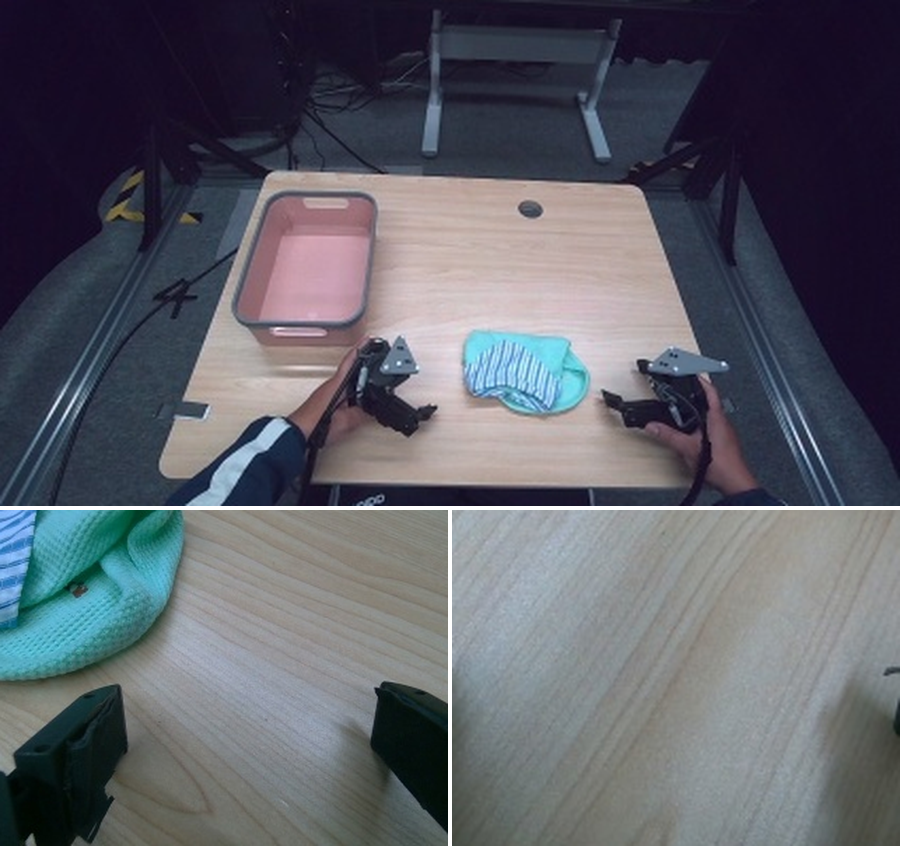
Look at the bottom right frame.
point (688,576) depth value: 0.108 m
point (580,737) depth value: 0.094 m
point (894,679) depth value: 0.105 m
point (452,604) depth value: 0.099 m
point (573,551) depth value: 0.107 m
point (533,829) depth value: 0.088 m
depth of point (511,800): 0.089 m
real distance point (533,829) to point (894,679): 0.078 m
